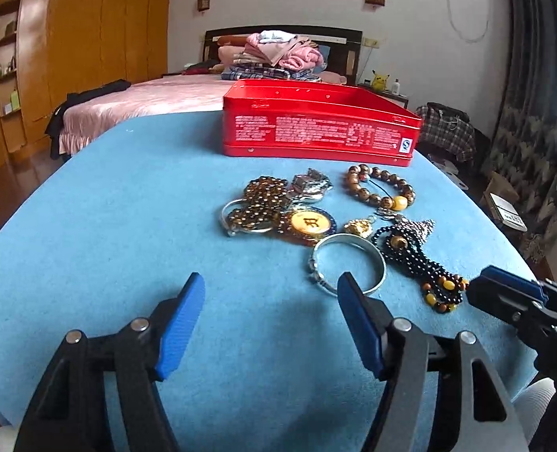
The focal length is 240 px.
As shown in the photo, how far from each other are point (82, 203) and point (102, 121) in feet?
3.115

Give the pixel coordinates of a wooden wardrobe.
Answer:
(72, 56)

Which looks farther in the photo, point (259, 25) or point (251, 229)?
point (259, 25)

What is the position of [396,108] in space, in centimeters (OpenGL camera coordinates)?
(17.8, 17.2, -30.3)

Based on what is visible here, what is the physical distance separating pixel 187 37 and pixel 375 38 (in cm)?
247.0

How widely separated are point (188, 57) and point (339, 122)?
139.30 inches

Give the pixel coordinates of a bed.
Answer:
(159, 96)

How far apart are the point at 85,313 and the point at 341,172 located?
0.257 meters

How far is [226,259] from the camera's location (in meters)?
0.147

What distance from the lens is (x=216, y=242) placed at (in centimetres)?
15.7

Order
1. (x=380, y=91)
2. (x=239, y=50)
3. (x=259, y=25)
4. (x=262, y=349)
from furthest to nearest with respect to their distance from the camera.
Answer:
1. (x=259, y=25)
2. (x=380, y=91)
3. (x=239, y=50)
4. (x=262, y=349)

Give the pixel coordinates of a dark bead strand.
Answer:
[417,258]

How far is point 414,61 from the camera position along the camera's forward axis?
5.346 feet

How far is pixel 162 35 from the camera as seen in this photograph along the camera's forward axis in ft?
8.121

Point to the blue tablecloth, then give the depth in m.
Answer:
[112,215], 0.169 m

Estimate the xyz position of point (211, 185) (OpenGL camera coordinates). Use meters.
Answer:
(-0.060, 0.037, -0.213)

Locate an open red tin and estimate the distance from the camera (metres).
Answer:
(318,123), 0.245 metres

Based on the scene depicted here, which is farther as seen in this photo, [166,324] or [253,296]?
[253,296]

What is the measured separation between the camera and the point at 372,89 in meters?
1.716

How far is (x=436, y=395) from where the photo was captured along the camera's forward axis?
0.079m

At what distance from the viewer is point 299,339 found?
0.109 metres

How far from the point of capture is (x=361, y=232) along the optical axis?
0.164m

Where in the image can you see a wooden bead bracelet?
(382, 187)
